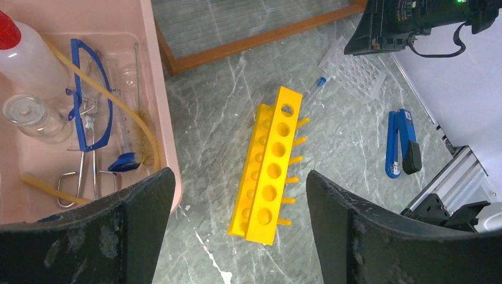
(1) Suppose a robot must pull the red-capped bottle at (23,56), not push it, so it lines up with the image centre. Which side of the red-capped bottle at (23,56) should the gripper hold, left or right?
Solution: right
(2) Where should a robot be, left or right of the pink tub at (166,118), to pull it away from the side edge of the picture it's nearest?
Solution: right
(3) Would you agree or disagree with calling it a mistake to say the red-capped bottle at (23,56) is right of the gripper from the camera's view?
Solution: agree
